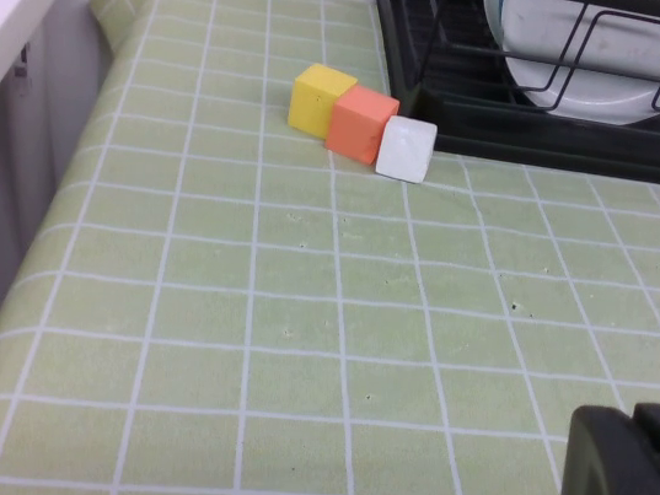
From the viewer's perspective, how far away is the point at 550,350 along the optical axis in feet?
1.313

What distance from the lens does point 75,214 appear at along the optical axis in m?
0.421

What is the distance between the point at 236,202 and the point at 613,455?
37.7 cm

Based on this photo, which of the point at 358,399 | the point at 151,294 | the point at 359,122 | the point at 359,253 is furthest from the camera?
the point at 359,122

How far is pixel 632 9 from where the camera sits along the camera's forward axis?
0.484m

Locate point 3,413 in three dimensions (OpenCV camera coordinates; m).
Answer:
(-0.137, 0.070, 0.313)

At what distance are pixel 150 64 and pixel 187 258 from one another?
0.730 feet

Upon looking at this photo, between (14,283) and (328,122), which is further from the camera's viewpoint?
(328,122)

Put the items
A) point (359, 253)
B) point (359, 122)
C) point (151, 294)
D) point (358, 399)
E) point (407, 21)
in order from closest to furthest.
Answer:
point (358, 399) < point (151, 294) < point (359, 253) < point (359, 122) < point (407, 21)

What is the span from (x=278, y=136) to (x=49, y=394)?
0.841ft

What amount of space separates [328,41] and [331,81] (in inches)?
5.96

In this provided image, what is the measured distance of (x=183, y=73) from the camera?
0.565 m

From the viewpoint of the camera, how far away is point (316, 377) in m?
0.356

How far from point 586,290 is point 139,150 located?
0.954ft

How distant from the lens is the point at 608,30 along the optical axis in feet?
1.806

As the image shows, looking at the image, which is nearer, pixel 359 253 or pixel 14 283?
pixel 14 283

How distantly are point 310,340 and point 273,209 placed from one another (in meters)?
0.109

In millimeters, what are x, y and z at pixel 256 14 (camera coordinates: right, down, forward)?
(-65, -207, 671)

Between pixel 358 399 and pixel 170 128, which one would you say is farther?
pixel 170 128

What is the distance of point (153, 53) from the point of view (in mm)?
581

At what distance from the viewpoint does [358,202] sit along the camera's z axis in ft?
1.562

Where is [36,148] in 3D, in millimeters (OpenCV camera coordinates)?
(-299, -101, 768)

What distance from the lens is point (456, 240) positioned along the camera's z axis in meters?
0.463
